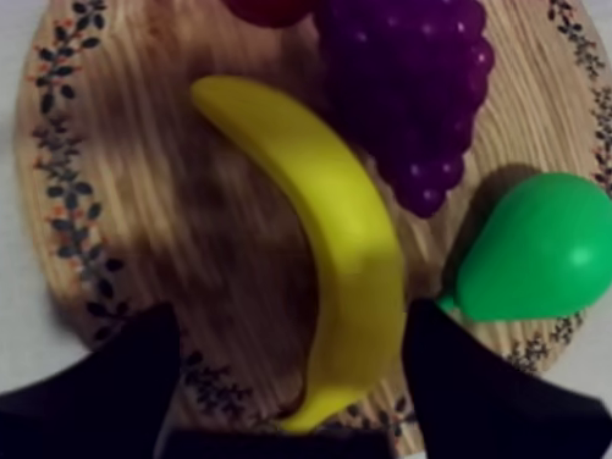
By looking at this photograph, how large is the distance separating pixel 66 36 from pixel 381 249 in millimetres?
151

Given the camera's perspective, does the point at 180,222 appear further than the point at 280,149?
Yes

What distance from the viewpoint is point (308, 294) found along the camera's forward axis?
0.193 metres

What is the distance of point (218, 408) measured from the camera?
18.1 cm

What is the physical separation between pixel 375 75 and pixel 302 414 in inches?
5.28

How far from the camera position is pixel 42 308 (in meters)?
0.172

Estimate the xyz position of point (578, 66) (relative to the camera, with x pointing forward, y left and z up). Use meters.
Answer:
(0.217, -0.148, 0.089)

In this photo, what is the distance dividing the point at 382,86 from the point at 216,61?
6.9 centimetres

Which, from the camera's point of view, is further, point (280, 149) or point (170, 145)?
point (170, 145)

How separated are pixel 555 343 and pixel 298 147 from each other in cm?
16.5

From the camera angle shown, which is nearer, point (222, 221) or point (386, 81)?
point (386, 81)

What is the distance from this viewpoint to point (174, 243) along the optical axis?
0.181 meters

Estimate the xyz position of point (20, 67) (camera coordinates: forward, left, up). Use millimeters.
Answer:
(167, 121, 69)

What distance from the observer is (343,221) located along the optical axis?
16.0 centimetres

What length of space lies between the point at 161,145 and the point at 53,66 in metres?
0.058

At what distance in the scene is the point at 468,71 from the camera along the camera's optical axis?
163mm

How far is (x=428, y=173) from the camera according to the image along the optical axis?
0.179m

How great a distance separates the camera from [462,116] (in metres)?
0.168

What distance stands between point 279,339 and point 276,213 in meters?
0.052

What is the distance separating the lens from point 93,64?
0.170 meters

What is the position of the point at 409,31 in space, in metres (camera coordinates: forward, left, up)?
(0.157, -0.037, 0.071)
